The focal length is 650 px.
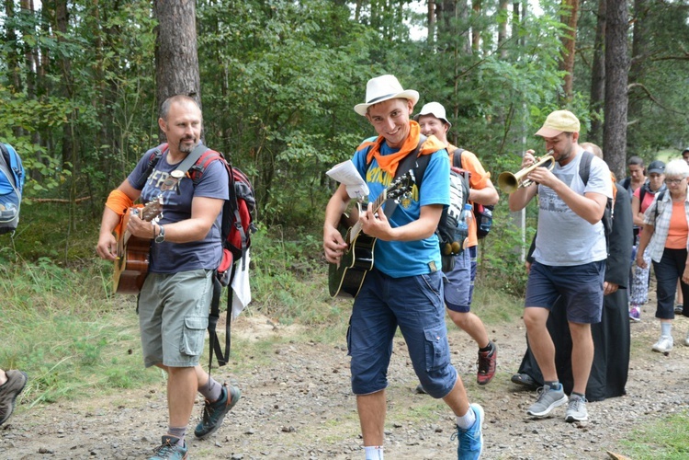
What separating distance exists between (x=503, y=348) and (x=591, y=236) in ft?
9.45

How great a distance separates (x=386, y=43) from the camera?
11.3m

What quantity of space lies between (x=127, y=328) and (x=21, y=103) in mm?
3346

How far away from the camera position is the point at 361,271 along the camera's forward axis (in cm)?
344

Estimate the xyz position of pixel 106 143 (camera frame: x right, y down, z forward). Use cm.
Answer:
(-352, -127, 964)

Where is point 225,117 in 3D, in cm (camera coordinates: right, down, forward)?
(-184, -174, 1009)

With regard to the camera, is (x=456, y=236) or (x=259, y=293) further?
(x=259, y=293)

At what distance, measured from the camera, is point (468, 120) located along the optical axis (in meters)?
9.63

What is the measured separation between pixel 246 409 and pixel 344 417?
78 cm

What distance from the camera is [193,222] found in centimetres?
357

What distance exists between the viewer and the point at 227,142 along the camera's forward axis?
33.4 ft

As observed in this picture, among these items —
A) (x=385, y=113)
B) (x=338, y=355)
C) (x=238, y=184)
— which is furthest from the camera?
(x=338, y=355)

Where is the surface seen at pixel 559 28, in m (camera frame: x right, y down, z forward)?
(3.13, -2.93, 9.54)

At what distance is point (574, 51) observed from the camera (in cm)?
1716

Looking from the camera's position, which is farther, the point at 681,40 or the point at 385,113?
the point at 681,40

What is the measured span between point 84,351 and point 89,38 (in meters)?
5.21

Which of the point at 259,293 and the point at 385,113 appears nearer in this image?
the point at 385,113

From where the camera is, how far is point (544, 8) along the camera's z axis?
9250 mm

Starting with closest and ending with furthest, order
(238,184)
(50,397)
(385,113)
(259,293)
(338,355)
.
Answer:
(385,113) < (238,184) < (50,397) < (338,355) < (259,293)

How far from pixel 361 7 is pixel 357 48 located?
8909 mm

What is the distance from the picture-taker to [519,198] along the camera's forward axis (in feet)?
16.9

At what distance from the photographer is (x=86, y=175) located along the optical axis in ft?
32.6

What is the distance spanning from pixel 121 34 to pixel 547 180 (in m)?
6.24
